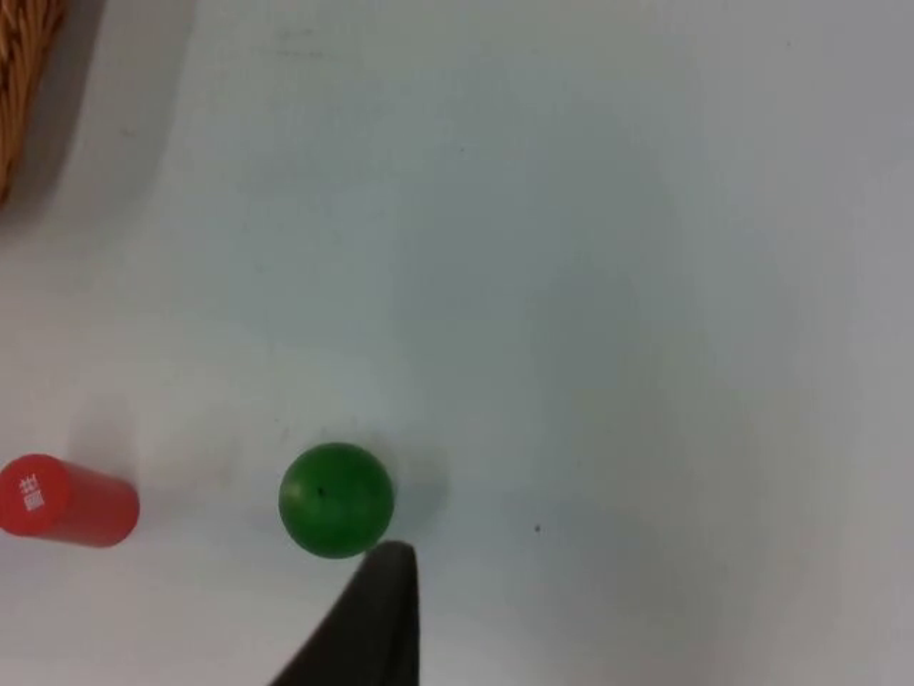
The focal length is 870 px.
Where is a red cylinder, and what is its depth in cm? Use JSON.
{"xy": [54, 499], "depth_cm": 30.3}
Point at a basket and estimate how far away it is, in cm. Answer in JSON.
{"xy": [26, 56], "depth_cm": 37.6}
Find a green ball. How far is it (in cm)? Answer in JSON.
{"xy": [337, 489], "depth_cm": 31.9}
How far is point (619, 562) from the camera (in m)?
0.344
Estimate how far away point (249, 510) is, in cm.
35.8
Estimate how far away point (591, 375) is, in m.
0.368
